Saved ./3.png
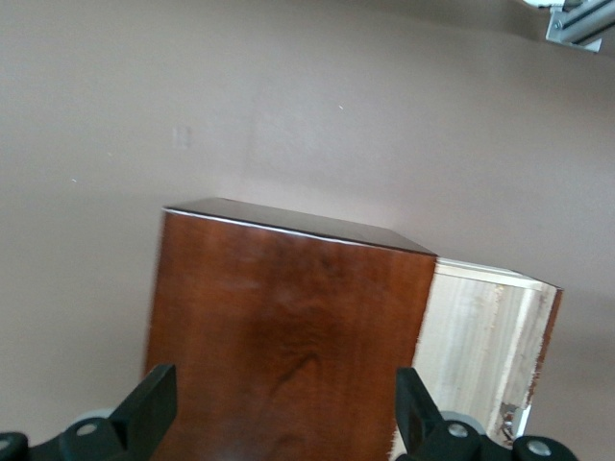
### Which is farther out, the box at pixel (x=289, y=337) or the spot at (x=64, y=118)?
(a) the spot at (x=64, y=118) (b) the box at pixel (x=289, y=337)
(a) the spot at (x=64, y=118)

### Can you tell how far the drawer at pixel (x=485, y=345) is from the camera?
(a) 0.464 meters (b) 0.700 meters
(a) 0.464 meters

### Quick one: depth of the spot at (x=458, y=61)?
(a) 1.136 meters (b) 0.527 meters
(b) 0.527 meters

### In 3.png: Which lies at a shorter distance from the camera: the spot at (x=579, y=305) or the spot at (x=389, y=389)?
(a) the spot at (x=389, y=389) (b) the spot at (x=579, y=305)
(a) the spot at (x=389, y=389)

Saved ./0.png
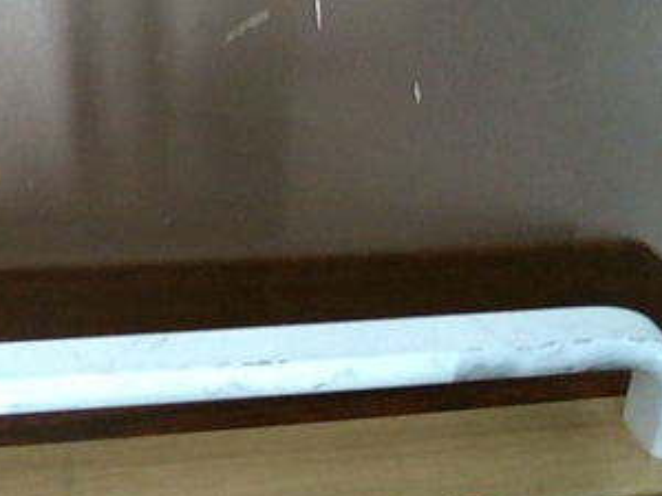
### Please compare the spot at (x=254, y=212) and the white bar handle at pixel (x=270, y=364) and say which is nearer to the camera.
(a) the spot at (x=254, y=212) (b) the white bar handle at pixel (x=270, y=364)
(b) the white bar handle at pixel (x=270, y=364)

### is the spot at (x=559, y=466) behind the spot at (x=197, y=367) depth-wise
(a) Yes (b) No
(a) Yes

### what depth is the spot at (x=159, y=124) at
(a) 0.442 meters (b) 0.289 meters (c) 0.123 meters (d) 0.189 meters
(b) 0.289 meters

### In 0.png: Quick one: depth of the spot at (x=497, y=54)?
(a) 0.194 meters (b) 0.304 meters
(b) 0.304 meters

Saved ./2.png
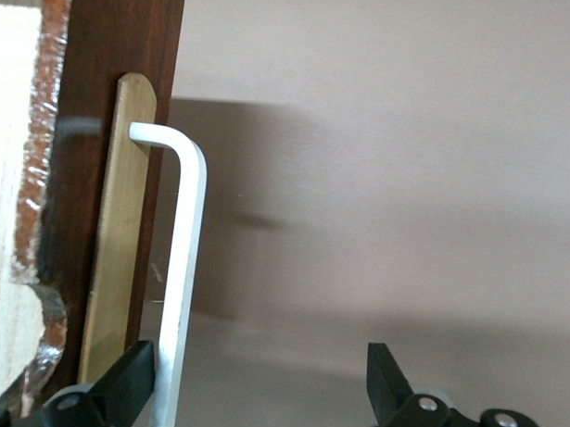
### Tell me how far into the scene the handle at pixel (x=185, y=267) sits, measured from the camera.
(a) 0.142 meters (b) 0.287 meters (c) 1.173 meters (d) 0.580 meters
(a) 0.142 meters

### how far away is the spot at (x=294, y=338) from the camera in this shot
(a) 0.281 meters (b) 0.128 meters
(a) 0.281 meters

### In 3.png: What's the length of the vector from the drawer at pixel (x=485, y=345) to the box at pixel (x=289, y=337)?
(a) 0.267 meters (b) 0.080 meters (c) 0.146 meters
(a) 0.267 meters

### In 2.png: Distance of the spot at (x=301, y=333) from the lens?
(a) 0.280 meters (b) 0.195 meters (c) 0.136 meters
(a) 0.280 meters

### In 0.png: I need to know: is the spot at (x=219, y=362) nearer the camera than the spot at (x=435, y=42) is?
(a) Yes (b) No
(a) Yes

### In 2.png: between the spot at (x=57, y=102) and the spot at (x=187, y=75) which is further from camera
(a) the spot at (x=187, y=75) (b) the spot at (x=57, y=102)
(a) the spot at (x=187, y=75)

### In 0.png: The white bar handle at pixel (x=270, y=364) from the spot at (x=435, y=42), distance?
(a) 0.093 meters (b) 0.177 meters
(b) 0.177 meters

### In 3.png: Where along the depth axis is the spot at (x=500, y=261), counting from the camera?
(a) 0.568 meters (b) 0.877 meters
(a) 0.568 meters

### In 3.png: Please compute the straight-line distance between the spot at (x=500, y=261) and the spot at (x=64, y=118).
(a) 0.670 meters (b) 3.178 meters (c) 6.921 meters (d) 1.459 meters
(a) 0.670 meters

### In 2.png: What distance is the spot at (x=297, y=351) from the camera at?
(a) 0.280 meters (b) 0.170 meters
(a) 0.280 meters

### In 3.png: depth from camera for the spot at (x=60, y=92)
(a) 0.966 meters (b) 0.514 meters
(b) 0.514 meters

